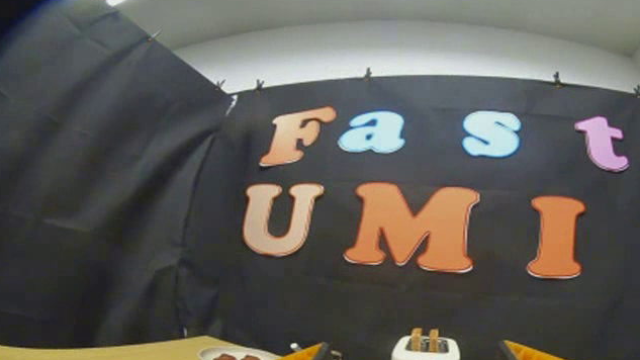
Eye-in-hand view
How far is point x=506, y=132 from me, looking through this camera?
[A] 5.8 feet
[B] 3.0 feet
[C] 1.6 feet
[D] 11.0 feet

B

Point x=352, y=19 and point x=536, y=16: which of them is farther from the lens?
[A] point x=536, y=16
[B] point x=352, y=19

B

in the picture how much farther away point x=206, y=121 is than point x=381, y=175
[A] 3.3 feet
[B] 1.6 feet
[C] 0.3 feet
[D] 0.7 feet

B

